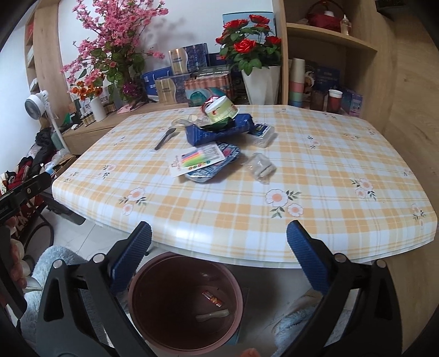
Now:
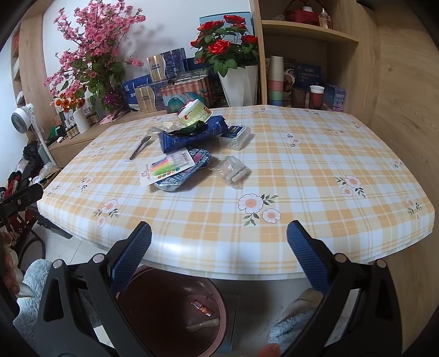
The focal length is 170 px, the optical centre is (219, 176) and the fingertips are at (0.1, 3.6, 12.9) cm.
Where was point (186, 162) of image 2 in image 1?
[216, 156]
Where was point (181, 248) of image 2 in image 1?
[212, 236]
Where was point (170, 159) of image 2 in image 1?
[201, 152]
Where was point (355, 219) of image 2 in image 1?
[367, 219]
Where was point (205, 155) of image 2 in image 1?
[234, 150]
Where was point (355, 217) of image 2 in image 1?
[366, 217]
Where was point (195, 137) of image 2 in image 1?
[225, 132]
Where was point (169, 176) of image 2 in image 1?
[200, 168]
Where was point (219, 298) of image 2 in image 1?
[236, 286]
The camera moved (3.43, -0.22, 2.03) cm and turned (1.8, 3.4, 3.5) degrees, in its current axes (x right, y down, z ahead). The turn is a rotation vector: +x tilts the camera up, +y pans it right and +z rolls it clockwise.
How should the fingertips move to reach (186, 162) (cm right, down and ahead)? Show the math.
Match in image 1: (216, 156)
Lens distortion: small
With the camera's turn undone = (216, 156) rotated by (-1.8, -3.4, -3.5) degrees = (205, 162)
Parallax in x = 205 - 186 = 19 px
Pixels from centre = 205 - 219 = -14 px
Depth = (focal length * move right - pixels from centre * move ahead) / parallax = (170 * 3.43 - (-14) * 2.03) / 19 = (583.1 - (-28.42)) / 19 = 611.52 / 19 = 32.2 cm
Right of the camera ≈ -6.5 cm
Down from the camera ≈ -2.6 cm
From the fingertips = (right, down, depth) - fingertips = (-6.5, -2.6, 32.2) - (0.1, 3.6, 12.9) = (-6.6, -6.2, 19.3) cm
Between the fingers? no
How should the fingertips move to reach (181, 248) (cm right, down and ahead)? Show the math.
Match in image 1: (212, 236)
Lens distortion: too large to triangulate
Depth ≈ 21.2 cm
Right of the camera ≈ -5.3 cm
Down from the camera ≈ 9.8 cm
From the fingertips = (right, down, depth) - fingertips = (-5.3, 9.8, 21.2) - (0.1, 3.6, 12.9) = (-5.4, 6.2, 8.3) cm
Between the fingers? no
